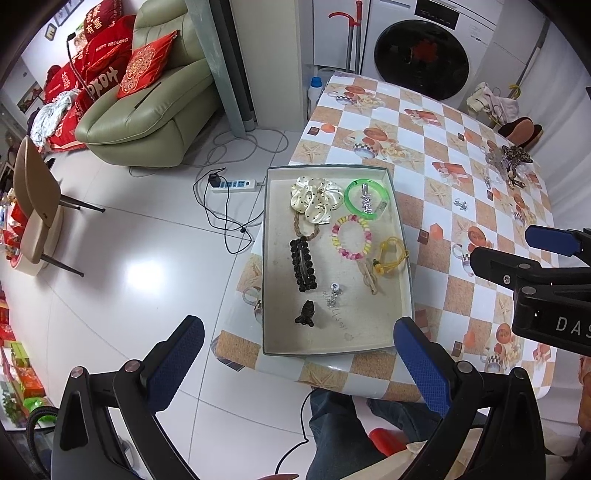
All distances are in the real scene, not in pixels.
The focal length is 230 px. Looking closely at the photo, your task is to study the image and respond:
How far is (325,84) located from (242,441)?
1813 mm

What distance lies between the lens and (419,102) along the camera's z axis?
461 millimetres

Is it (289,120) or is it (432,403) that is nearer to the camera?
(432,403)

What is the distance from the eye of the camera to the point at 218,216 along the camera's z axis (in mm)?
1016

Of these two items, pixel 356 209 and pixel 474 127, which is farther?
pixel 474 127

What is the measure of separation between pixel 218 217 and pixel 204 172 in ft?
0.996

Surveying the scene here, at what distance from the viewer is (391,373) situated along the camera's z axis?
287mm

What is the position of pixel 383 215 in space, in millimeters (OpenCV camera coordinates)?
(145, -62, 366)

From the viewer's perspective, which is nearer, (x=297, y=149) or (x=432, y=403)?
(x=432, y=403)

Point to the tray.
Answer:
[267, 259]

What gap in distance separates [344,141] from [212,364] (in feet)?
2.965

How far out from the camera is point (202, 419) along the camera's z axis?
0.727 m

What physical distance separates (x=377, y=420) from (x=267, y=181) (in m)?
0.961

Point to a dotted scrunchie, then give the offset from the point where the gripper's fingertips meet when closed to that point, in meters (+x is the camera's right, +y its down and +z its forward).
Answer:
(314, 196), offset (0.023, -0.114, 0.185)

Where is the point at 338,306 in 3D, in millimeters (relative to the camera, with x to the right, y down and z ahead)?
(59, 78, 321)

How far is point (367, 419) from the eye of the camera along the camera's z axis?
2.362 ft

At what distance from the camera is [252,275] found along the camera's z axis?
34.5 centimetres

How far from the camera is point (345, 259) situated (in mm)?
342

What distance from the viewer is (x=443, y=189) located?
1.258 feet
